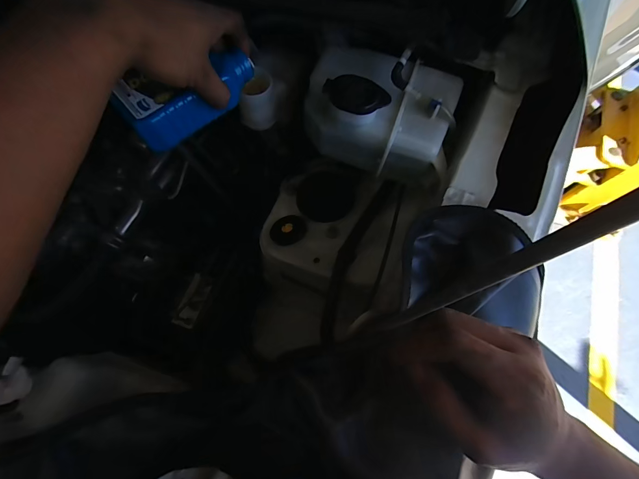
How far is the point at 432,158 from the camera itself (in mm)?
329

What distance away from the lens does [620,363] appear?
1.25m

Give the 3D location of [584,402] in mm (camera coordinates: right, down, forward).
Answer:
(1054, 649, 1221)

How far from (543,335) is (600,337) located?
9.05 inches

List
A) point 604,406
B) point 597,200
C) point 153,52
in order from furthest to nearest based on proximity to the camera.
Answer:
point 597,200 → point 604,406 → point 153,52

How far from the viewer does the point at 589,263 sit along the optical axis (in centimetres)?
141.1

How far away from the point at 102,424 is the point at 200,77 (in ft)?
0.97

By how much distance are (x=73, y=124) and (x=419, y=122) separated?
0.30 meters

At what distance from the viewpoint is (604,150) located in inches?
45.83

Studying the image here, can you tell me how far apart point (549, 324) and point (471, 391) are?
4.839 ft

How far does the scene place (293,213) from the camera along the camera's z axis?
481 millimetres

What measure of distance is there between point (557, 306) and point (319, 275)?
1.46 metres

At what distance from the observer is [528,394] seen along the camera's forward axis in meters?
0.18

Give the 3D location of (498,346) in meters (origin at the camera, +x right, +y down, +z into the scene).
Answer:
(0.112, 0.067, 0.192)

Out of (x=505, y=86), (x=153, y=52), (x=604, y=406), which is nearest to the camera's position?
(x=153, y=52)

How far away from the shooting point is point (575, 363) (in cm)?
126.8

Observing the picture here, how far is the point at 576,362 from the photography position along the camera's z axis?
4.157ft

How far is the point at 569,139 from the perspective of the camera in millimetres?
276

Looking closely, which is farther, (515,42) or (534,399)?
(515,42)

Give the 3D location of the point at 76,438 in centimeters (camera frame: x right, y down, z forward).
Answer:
(-18.9, 15.5, 24.1)

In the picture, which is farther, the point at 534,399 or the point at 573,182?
the point at 573,182

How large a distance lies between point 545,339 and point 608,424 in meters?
0.34
